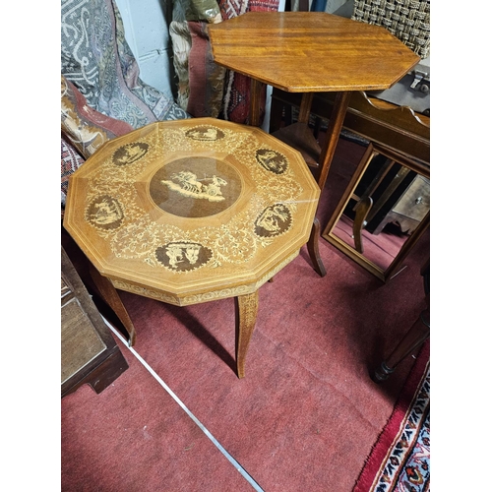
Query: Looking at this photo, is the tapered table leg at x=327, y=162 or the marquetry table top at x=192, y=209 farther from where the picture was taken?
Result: The tapered table leg is further away.
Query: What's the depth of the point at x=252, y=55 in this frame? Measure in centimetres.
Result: The camera is 106.5 centimetres from the point at x=252, y=55.
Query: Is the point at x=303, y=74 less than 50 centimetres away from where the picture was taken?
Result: No
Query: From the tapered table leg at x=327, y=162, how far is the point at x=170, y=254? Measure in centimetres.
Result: Around 58.8 centimetres, point to point.
